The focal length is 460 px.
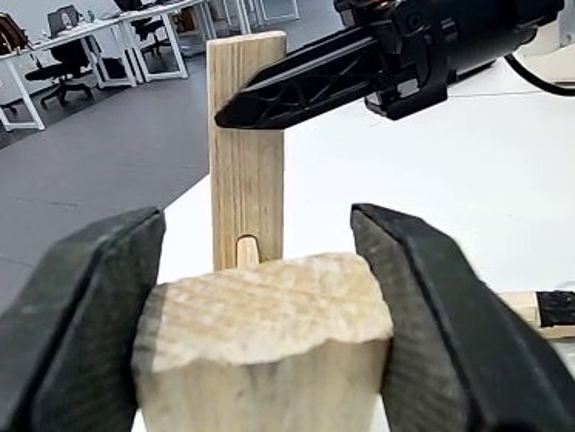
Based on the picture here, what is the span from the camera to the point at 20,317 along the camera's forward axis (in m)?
0.06

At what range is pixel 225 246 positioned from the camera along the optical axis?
23.7 cm

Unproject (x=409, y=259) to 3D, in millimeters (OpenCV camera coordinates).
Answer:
(19, 7, 72)

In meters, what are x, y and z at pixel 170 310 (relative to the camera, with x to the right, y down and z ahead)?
(-0.020, 0.017, 0.082)

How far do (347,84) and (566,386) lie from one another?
0.18 meters

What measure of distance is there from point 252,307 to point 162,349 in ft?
0.05

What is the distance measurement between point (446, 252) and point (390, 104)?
0.16 m

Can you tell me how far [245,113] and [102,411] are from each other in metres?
0.17

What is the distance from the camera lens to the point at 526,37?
22.5 centimetres

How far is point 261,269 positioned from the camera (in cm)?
8.9

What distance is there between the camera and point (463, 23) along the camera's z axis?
21.4 centimetres

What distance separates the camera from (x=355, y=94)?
0.721 feet

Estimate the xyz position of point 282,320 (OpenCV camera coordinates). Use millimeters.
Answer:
(-1, 17, 78)

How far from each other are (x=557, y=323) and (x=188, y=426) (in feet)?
0.96

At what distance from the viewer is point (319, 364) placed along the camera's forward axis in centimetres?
7.5

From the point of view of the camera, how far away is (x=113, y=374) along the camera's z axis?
0.07 metres

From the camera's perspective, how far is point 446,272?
0.07m
